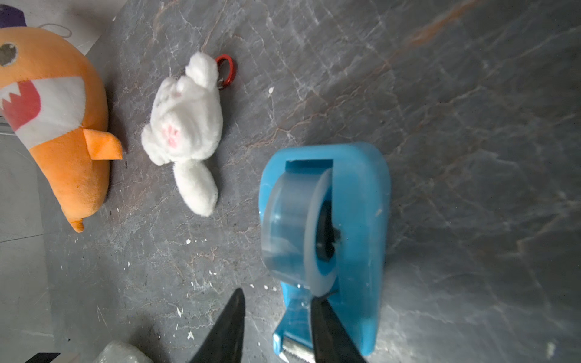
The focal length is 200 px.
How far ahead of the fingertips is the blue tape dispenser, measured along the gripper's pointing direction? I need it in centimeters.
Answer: 1.0 cm
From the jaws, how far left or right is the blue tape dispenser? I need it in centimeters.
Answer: 1.6 cm to the right
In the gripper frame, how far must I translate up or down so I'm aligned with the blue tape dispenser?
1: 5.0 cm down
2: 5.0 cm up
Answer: 2: 5.0 cm up
